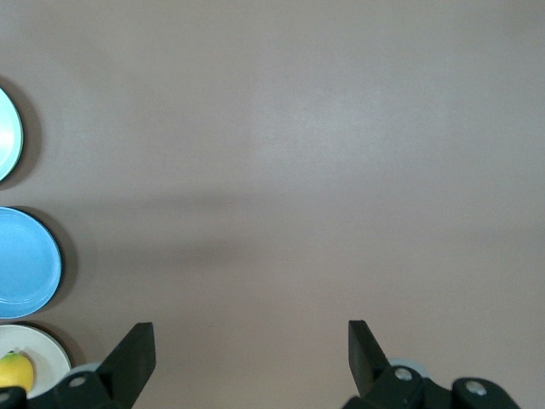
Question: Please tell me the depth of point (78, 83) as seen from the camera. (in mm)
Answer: 542

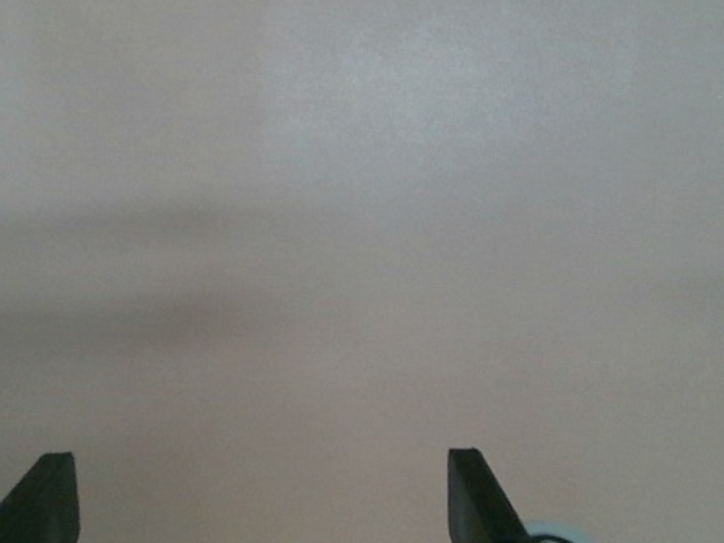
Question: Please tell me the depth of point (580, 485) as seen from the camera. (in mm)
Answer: 644

